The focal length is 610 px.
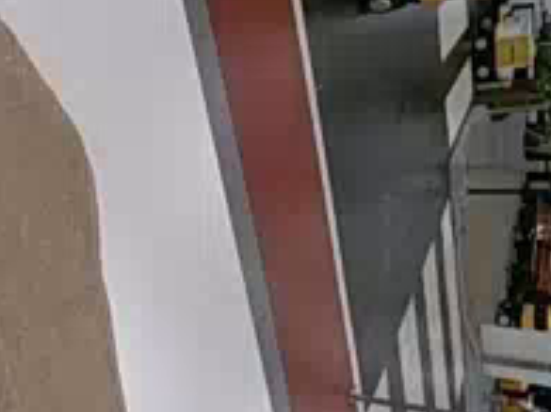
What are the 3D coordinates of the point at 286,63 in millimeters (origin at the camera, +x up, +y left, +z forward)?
(675, -42, 2930)

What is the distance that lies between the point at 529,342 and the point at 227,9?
6.579 meters

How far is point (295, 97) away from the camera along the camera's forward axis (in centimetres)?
302.7

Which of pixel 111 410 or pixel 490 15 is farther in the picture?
pixel 490 15

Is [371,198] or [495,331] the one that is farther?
[495,331]

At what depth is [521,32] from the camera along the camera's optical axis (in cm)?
849.1

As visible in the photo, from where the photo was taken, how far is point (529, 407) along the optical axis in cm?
860.9

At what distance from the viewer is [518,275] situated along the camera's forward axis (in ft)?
36.020

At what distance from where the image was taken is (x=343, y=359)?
373.2 cm

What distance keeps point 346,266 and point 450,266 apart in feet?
11.045

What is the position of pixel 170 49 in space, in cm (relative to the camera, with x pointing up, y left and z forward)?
(15.1, 10.1, 57.8)

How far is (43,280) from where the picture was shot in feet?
1.353

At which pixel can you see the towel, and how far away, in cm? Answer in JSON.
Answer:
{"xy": [32, 207], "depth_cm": 39.9}

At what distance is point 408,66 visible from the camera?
5.261 meters

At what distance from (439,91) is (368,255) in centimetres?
290.7

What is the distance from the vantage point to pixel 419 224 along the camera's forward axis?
5.534 m

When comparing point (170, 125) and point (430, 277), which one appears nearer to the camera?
point (170, 125)

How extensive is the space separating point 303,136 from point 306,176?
19.9 cm
